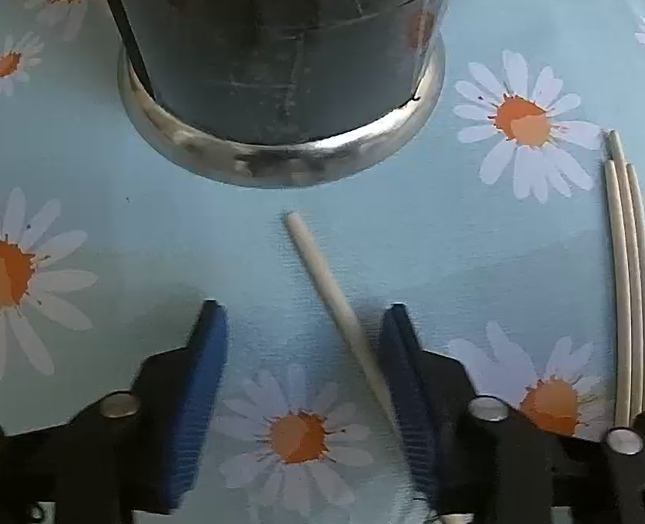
**Question:** Please determine whether the spot at (54, 423) is closer to the camera than the spot at (601, 232).
1) No
2) Yes
**Answer:** 2

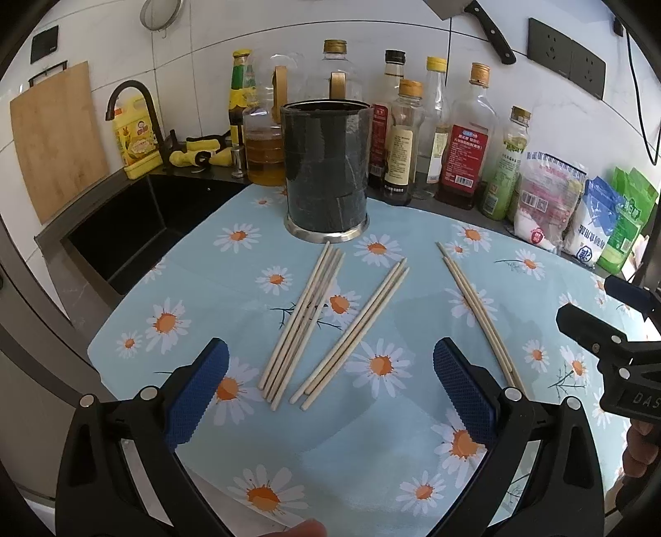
**Question:** Please determine whether the spot at (305, 443) is closer to the camera than the spot at (540, 234).
1) No
2) Yes
**Answer:** 2

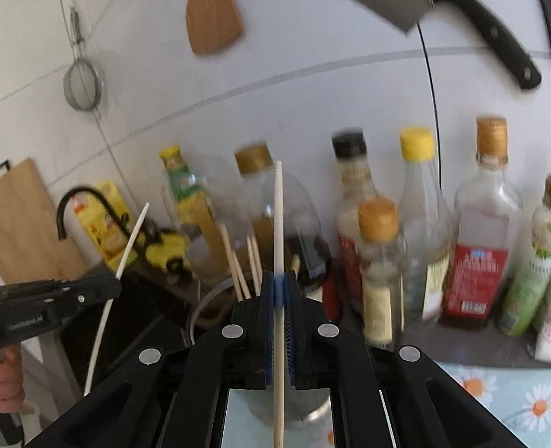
**Question:** Please determine whether the spot at (330, 306) is closer to the camera than the spot at (321, 61).
1) Yes
2) No
**Answer:** 2

